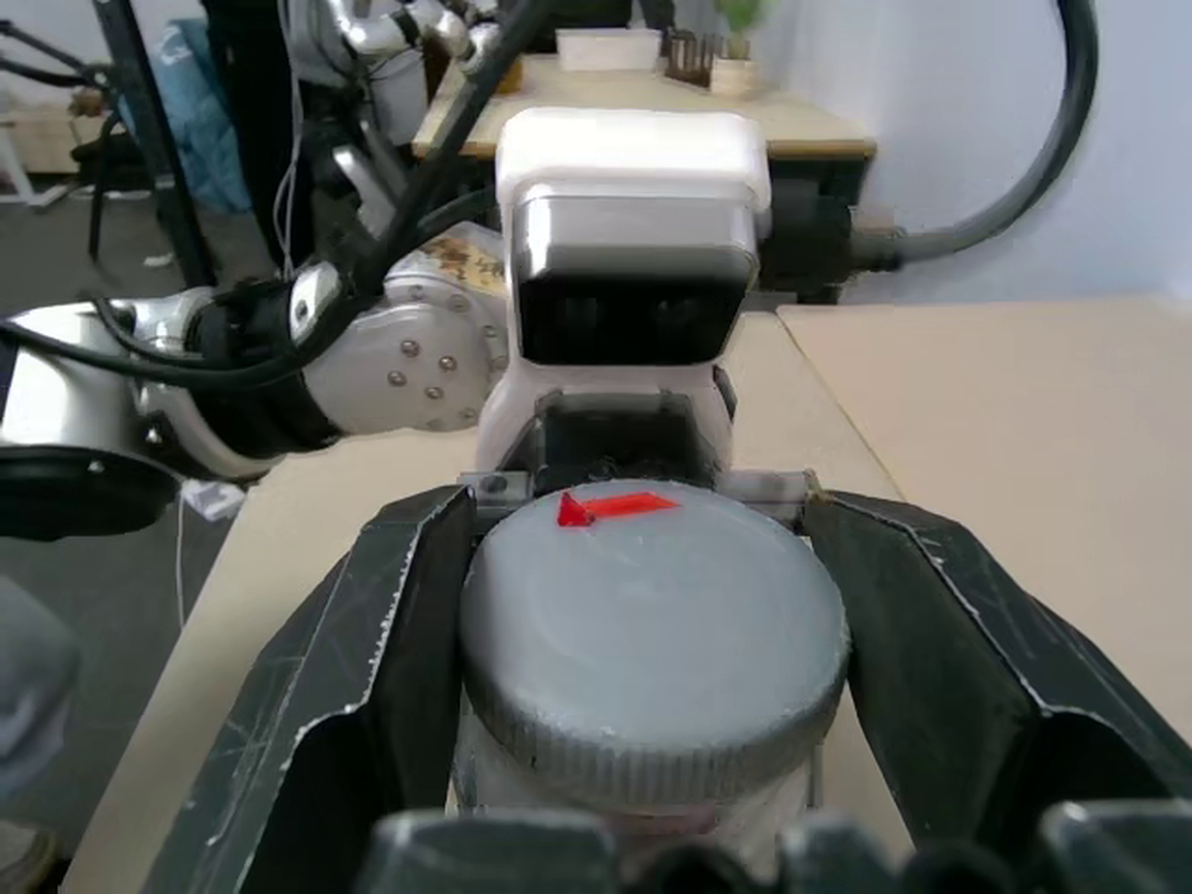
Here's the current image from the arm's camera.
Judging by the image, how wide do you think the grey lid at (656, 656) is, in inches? 1.7 in.
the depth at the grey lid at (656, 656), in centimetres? 7.8 cm.
